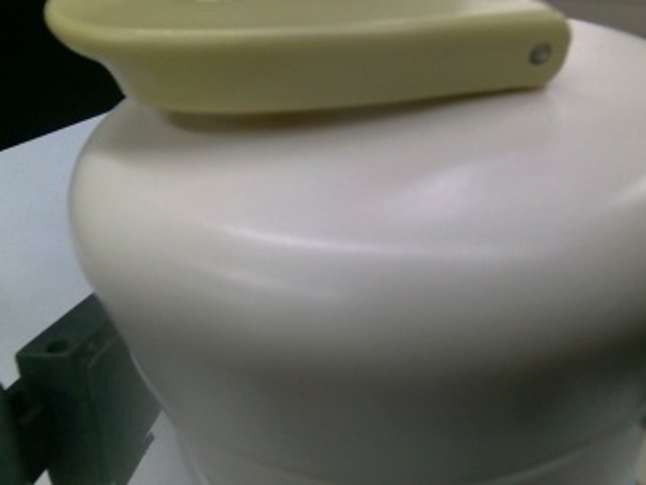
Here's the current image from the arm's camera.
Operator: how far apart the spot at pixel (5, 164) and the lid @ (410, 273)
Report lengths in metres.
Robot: 0.388
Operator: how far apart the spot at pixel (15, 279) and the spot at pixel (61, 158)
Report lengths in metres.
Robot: 0.140
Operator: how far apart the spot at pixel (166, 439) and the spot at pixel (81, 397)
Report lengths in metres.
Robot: 0.095
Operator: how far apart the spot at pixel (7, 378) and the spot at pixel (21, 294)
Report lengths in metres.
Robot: 0.052
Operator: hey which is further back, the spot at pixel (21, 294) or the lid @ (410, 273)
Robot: spot at pixel (21, 294)
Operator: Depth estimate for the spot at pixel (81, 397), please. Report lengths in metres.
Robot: 0.062
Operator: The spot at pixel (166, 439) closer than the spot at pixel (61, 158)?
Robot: Yes
